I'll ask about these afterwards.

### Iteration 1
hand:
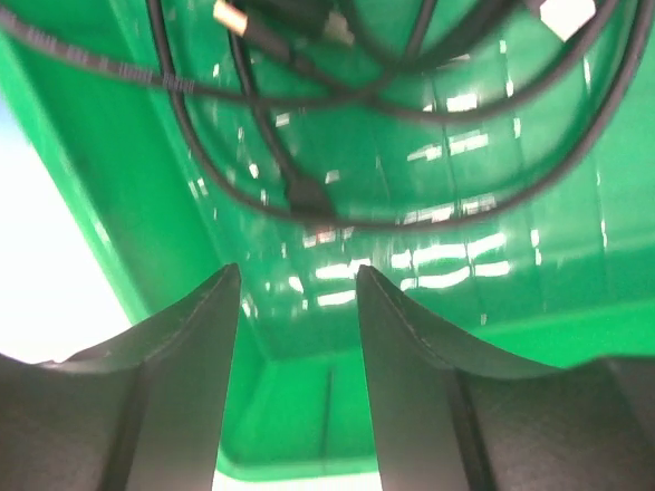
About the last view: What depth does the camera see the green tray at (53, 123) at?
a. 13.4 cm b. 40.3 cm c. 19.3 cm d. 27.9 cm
a

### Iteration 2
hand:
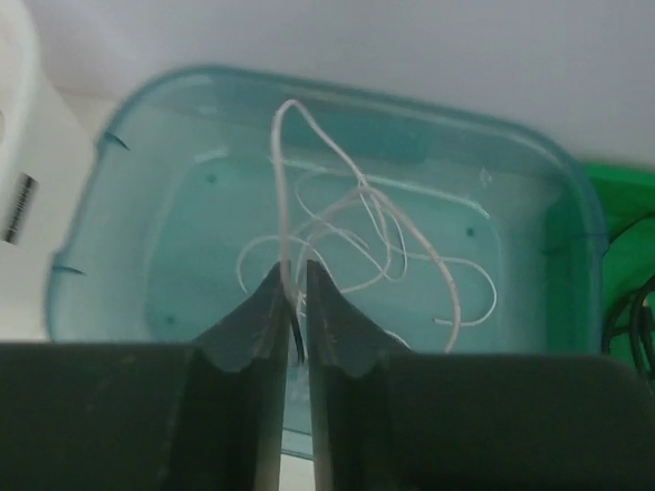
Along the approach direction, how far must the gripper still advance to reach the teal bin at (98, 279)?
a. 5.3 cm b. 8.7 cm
b
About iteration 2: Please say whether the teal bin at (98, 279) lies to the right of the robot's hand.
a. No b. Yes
a
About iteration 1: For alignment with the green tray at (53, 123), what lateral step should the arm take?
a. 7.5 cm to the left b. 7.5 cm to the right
a
